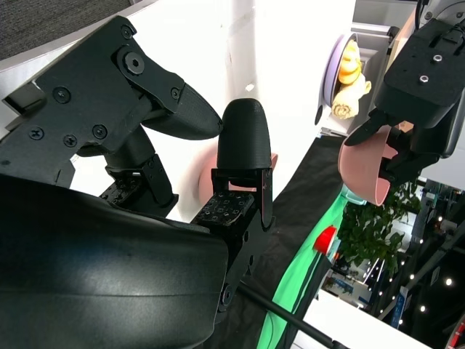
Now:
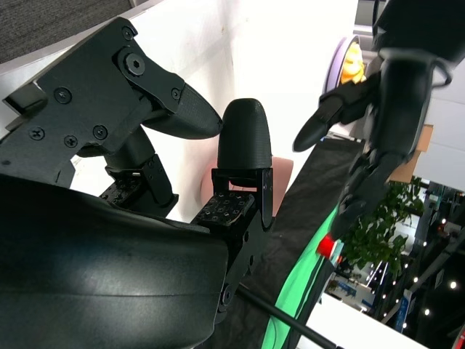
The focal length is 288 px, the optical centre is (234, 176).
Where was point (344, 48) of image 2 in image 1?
[341, 45]
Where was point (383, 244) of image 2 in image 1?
[380, 241]
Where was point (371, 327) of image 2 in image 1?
[368, 323]
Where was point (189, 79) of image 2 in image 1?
[189, 76]
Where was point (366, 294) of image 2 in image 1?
[363, 291]
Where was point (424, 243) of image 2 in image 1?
[421, 241]
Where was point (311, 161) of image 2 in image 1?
[308, 158]
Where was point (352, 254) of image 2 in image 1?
[349, 251]
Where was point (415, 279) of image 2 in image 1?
[412, 276]
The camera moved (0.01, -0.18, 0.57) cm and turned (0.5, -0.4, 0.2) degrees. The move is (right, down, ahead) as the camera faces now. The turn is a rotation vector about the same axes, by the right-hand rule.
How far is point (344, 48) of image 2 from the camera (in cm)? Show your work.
Match in image 1: (341, 45)
Lens distortion: small
Without the rotation = (341, 45) rotated by (-0.5, 0.4, -0.2) degrees = (342, 47)
Parallax in x = 342 - 344 = -2 px, too small to triangulate
Estimated depth ≈ 64.6 cm
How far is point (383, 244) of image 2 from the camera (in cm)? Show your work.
Match in image 1: (380, 241)
Lens distortion: small
Without the rotation = (380, 241) rotated by (-0.5, 0.4, -0.2) degrees = (383, 243)
Parallax in y = 243 - 244 = -1 px, too small to triangulate
Estimated depth ≈ 356.4 cm
